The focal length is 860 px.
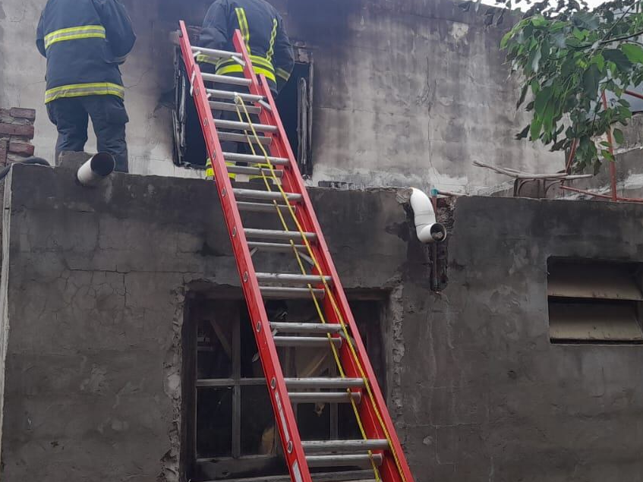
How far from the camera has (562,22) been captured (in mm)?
4694

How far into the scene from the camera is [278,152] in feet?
15.4

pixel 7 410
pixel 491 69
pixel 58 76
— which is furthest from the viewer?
pixel 491 69

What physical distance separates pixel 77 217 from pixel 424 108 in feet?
18.1

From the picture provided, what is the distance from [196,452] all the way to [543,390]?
231 cm

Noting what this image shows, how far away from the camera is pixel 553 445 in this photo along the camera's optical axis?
18.6ft

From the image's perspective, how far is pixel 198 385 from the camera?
16.4 feet

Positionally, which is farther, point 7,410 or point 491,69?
point 491,69

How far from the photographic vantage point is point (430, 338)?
5.43 meters

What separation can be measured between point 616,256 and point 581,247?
0.31 meters

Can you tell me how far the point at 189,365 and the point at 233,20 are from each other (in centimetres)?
243

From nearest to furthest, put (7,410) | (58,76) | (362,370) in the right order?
(362,370)
(7,410)
(58,76)

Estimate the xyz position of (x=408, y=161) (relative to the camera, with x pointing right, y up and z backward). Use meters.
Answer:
(0.93, 0.86, -9.30)

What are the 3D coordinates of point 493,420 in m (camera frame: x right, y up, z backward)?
(1.09, -1.14, -5.53)

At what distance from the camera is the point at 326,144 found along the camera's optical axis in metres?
8.90

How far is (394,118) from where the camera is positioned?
9273 mm

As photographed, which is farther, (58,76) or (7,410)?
(58,76)

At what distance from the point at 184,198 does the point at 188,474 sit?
157 centimetres

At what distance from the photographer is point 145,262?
4.82 meters

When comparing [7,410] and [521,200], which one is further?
[521,200]

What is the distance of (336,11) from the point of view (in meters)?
9.03

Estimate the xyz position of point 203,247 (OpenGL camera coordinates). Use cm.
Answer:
(-68, -3, -494)

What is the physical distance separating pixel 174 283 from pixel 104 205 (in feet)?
1.92
